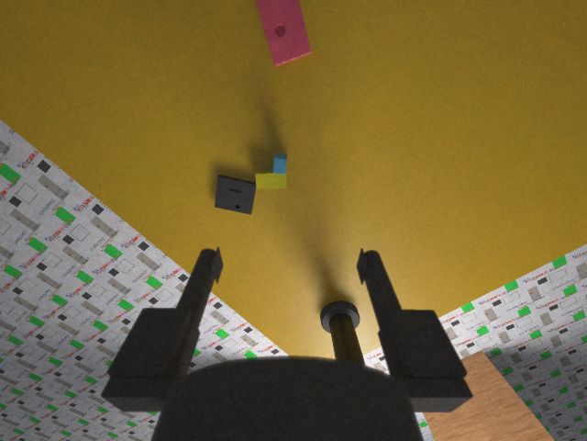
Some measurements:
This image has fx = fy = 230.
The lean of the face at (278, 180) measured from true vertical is 90 deg.
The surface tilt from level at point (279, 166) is 0 deg.
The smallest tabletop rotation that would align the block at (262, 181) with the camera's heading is 88 deg.
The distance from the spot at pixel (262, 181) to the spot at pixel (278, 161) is 0.06 meters.
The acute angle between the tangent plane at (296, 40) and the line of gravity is 90 deg.
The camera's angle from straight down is 25 deg.
